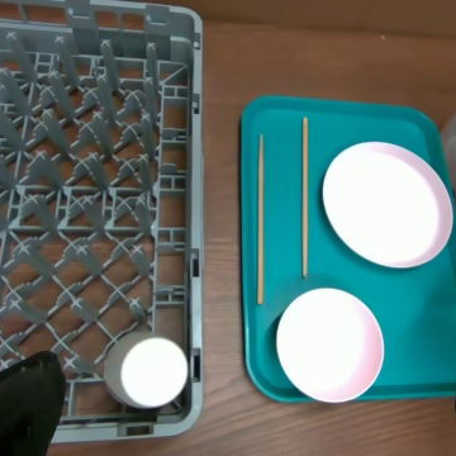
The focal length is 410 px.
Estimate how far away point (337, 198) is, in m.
0.552
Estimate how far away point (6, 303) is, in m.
0.429
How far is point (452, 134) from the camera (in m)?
0.594
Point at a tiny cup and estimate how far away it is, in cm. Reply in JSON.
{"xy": [150, 371], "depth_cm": 34.7}
